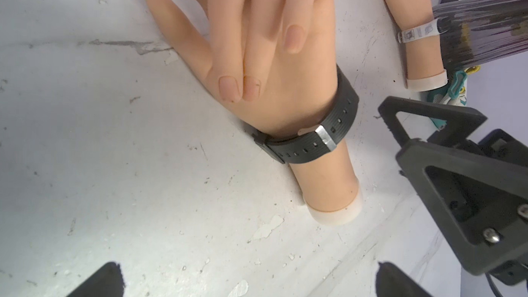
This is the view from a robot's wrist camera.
What is the separation between the fingertips and the black-strapped watch located at <301, 149>? Answer: ~9.4 centimetres
